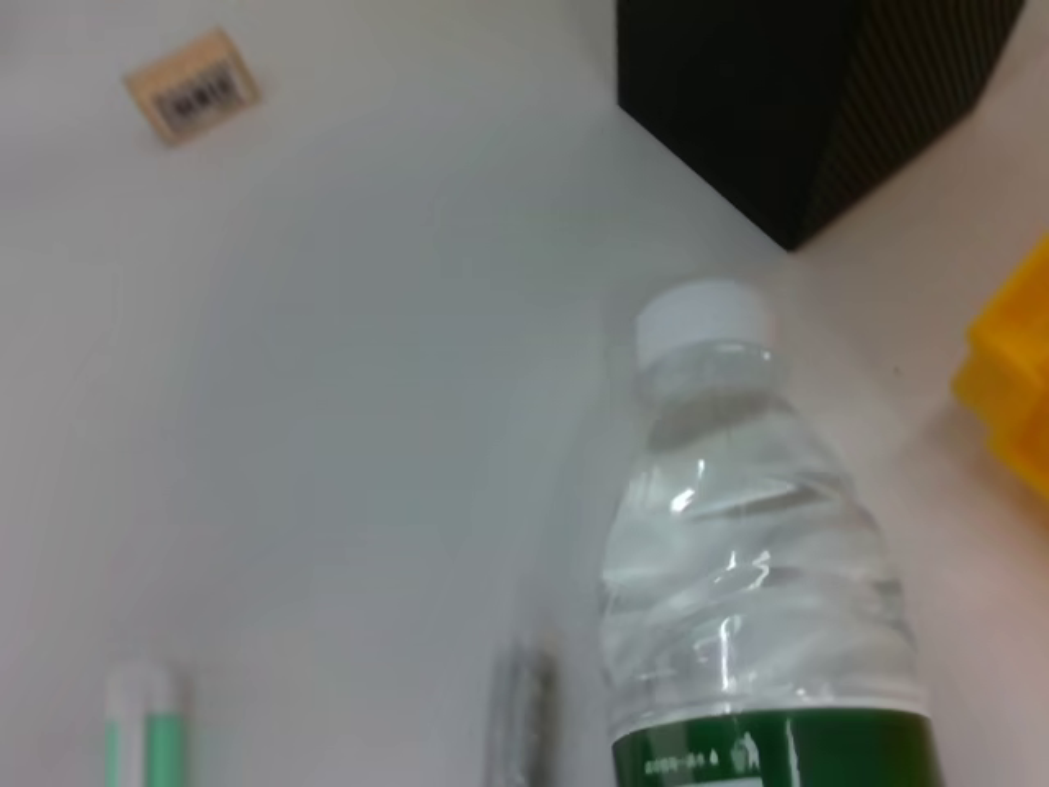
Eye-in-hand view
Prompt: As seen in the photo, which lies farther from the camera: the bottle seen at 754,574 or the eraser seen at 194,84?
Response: The eraser

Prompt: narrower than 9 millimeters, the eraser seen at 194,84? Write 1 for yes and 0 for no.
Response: 0

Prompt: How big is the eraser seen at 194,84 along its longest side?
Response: 3.2 centimeters

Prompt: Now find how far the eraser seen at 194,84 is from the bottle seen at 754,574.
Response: 20.9 centimeters

